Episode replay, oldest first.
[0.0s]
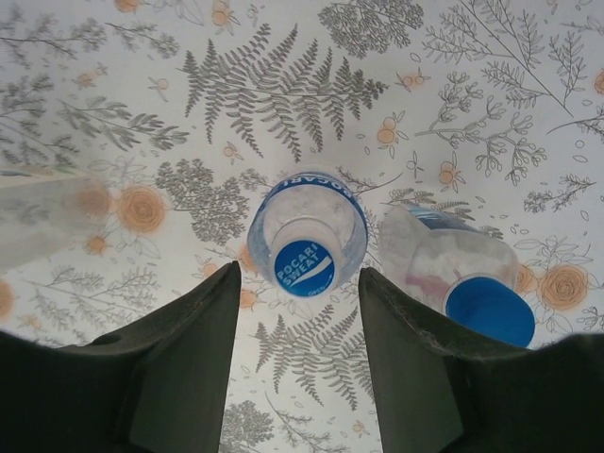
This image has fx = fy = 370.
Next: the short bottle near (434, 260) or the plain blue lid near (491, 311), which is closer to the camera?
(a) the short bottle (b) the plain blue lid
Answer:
(b)
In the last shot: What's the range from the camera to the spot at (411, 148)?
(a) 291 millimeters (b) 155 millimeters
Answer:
(a)
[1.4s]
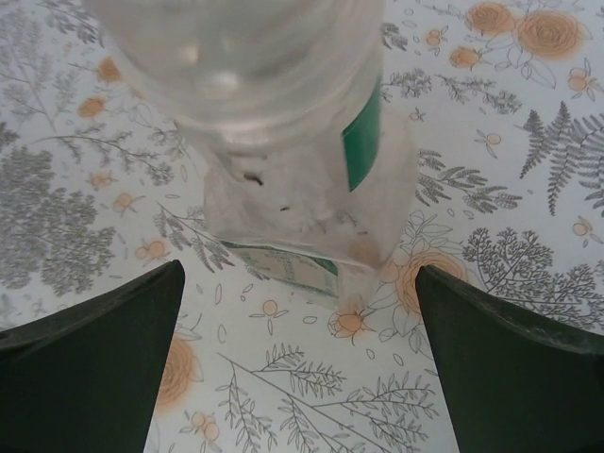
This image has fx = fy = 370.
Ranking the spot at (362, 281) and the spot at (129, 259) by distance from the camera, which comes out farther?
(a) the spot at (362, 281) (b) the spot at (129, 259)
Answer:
(b)
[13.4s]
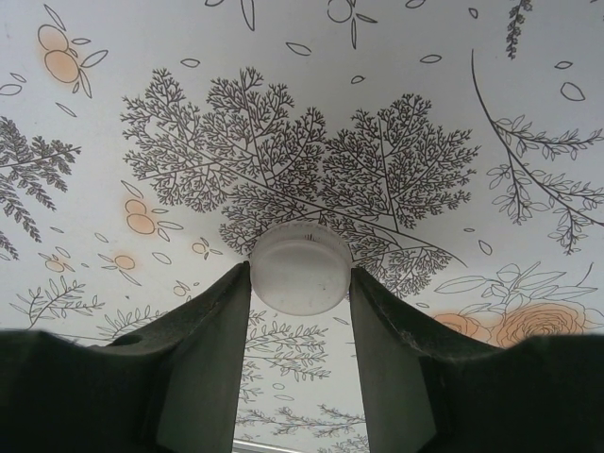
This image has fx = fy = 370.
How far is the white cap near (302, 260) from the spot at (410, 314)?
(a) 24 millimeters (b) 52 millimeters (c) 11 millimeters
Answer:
(b)
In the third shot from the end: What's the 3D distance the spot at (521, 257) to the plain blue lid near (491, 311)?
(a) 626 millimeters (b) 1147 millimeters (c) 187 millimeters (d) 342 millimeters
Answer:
(c)
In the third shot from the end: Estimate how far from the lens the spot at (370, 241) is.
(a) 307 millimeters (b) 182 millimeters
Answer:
(a)
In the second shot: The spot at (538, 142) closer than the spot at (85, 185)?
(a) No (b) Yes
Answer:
(b)
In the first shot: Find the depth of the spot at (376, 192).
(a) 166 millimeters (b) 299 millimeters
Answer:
(b)
